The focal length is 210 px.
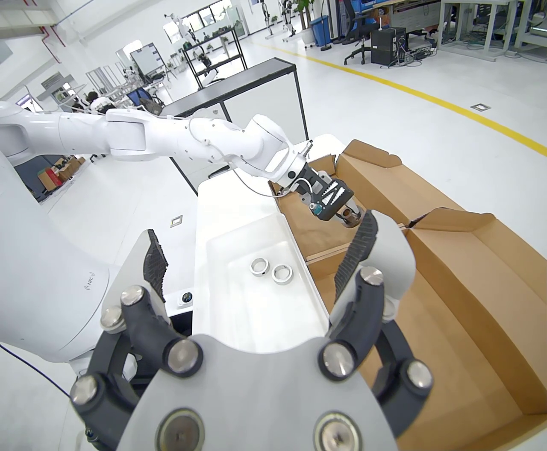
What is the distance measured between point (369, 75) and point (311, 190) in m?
3.444

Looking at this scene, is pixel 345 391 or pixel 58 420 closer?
pixel 345 391

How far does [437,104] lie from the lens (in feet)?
6.197

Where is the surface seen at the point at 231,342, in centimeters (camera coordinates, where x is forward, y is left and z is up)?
(41.3, 6.4, -25.5)

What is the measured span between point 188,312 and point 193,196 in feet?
5.891

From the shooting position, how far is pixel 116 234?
2.119 metres

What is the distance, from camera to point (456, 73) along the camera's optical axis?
2155 mm

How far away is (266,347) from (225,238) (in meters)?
0.247

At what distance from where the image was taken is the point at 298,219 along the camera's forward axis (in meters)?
0.572

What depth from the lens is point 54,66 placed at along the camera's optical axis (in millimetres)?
4873

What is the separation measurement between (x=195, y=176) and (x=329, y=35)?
5.089m

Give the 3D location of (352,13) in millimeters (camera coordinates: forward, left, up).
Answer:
(2984, -1405, 3178)

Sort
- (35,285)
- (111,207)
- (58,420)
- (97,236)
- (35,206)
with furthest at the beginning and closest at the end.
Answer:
(111,207), (97,236), (58,420), (35,206), (35,285)

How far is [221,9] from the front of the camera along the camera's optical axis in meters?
4.956

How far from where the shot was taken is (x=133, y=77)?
489.4 cm

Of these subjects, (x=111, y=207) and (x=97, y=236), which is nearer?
(x=97, y=236)

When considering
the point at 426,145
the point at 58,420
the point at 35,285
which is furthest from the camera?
the point at 426,145

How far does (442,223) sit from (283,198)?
0.403 m

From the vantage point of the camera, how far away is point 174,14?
4604 millimetres

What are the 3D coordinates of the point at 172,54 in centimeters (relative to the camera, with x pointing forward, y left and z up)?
(535.3, 240.9, 434.8)

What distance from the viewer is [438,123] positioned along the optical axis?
1.718 metres

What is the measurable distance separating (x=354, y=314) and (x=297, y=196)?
0.587 m

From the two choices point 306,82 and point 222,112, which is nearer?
point 222,112
